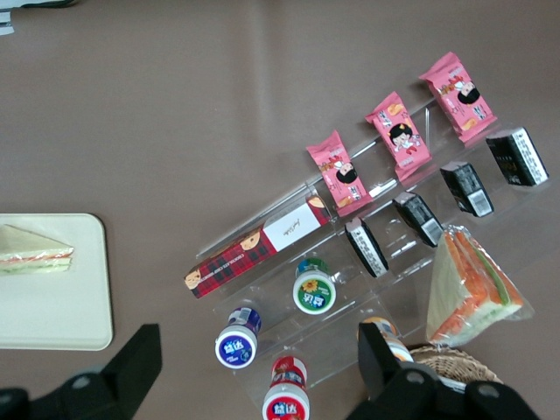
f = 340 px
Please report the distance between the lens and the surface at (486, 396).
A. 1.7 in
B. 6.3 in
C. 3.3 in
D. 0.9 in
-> C
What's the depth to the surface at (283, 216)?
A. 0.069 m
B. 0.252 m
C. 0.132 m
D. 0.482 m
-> D
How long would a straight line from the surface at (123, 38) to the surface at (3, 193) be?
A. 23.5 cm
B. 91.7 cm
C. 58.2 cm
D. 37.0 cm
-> D
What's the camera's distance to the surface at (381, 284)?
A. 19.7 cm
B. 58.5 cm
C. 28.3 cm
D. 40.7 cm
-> B
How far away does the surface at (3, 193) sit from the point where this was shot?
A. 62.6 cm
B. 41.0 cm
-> A
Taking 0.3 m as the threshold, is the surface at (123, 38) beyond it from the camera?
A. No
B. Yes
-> B
